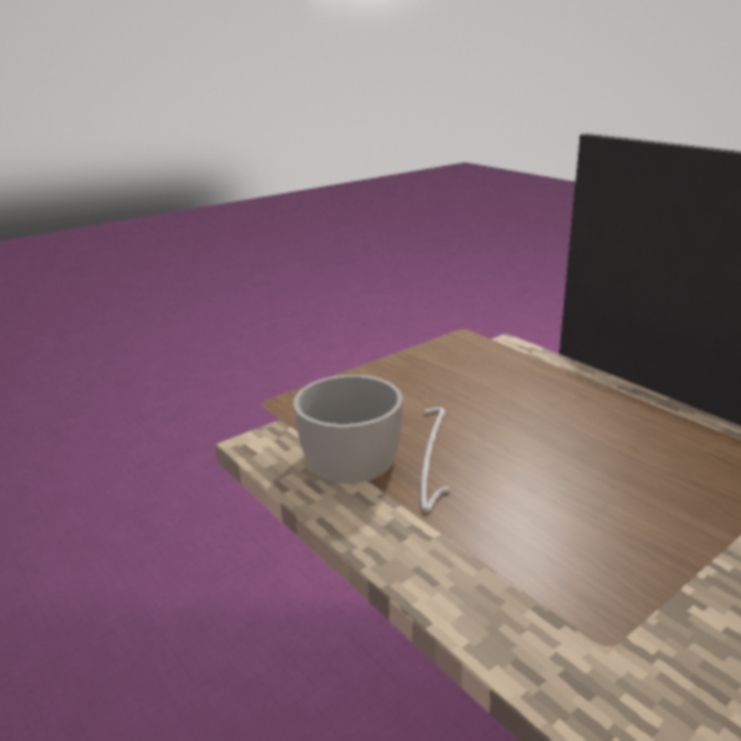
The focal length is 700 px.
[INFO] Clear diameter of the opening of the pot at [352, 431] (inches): 5
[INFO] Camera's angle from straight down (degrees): 64
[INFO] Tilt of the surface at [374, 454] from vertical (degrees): 8
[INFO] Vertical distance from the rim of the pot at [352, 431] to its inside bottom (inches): 3
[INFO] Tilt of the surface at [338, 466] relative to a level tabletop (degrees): 79
